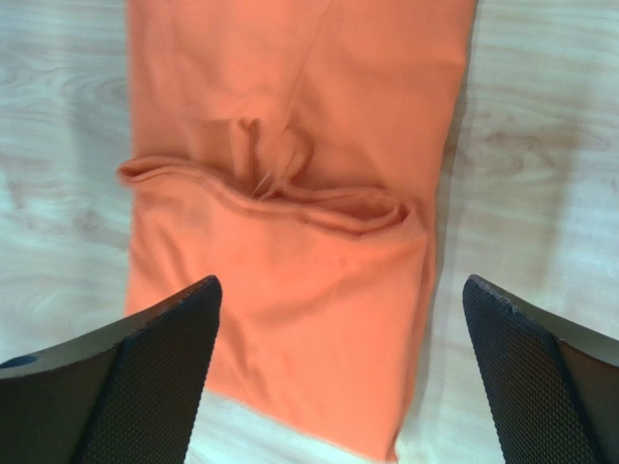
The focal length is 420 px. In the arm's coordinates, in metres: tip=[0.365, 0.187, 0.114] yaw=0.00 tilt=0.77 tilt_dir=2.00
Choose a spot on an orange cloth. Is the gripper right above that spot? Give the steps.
Orange cloth: pixel (295, 91)
Spot straight below the gripper: (395, 240)
Offset right in the picture ≈ -0.057 m
Offset up in the picture ≈ 0.076 m
Picture right, in the arm's axes = (cos(yaw), sin(yaw)) = (cos(0.00), sin(0.00)) = (1.000, 0.000)
Picture up, in the arm's axes = (-sin(yaw), cos(yaw)) = (0.000, 1.000)
Move = offset right × picture right + offset up × picture up = -0.057 × (1.000, 0.000) + 0.076 × (0.000, 1.000) = (-0.057, 0.076) m
Target = tip + move = (0.365, 0.187) + (-0.057, 0.076) = (0.308, 0.263) m
Distance to move = √((-0.057)² + 0.076²) = 0.095 m
Lined up (within 0.02 m)? 0.095 ≥ 0.02, so no
